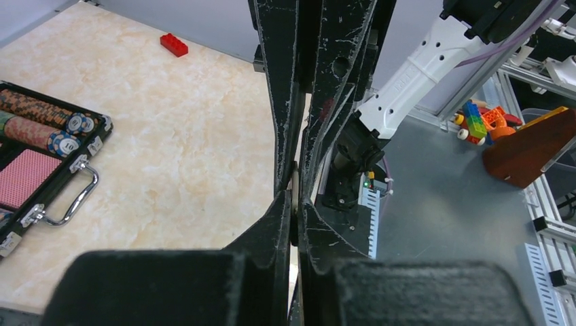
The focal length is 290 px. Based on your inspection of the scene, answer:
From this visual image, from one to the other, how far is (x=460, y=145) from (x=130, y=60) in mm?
847

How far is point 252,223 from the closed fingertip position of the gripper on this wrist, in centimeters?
38.3

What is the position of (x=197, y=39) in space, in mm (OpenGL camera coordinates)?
(-254, 329, -778)

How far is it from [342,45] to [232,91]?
59.7 centimetres

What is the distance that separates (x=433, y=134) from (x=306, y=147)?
28.53 inches

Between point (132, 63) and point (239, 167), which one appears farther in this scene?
point (132, 63)

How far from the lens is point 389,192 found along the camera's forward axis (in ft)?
2.015

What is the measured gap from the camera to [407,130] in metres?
0.759

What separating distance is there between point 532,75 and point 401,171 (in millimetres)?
837

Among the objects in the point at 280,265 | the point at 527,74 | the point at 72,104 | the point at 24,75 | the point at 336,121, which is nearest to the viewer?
the point at 280,265

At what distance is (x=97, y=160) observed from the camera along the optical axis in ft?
1.671

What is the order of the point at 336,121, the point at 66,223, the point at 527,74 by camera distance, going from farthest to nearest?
the point at 527,74 → the point at 66,223 → the point at 336,121

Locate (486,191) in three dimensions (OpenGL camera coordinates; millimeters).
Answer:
(468, -68, -702)

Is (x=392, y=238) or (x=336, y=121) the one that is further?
(x=392, y=238)

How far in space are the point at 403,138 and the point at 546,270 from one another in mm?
402

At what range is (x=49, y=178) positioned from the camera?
429 millimetres

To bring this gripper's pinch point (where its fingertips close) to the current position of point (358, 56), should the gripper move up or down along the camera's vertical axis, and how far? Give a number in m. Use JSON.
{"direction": "up", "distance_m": 0.075}

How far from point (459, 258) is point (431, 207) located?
113 millimetres

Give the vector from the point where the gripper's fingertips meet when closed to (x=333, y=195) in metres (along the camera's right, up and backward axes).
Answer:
(0.079, -0.045, -0.427)

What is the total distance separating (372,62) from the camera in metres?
0.164

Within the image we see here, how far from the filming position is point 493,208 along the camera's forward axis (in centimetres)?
67.3

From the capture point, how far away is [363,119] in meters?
0.499

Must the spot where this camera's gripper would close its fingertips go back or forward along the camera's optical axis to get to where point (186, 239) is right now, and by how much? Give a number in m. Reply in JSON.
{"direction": "forward", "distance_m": 0.322}

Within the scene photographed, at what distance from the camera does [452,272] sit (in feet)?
0.107

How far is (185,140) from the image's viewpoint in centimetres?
57.9

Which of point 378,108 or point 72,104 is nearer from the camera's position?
point 378,108

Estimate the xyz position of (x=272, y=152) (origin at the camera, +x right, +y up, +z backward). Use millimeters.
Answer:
(-43, 22, -615)
